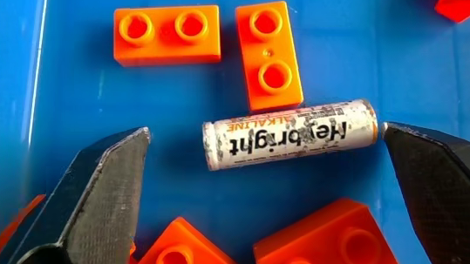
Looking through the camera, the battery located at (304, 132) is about 4 inches away.
